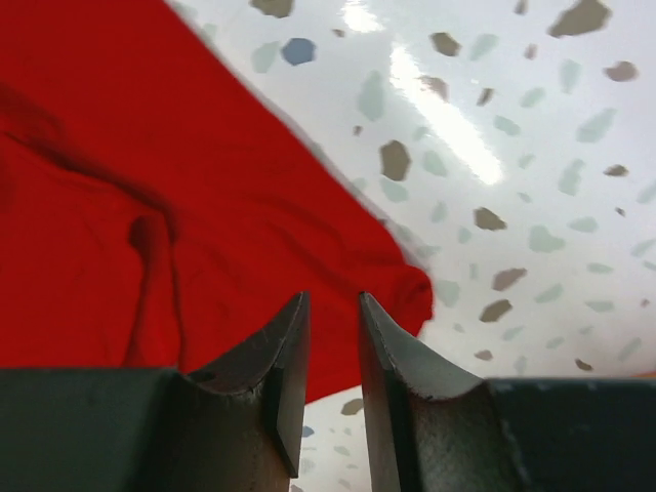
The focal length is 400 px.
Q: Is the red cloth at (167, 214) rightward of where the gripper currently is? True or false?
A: false
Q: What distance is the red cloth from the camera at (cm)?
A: 22.4
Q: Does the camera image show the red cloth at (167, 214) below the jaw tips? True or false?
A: false
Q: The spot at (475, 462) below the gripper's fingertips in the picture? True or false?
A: true
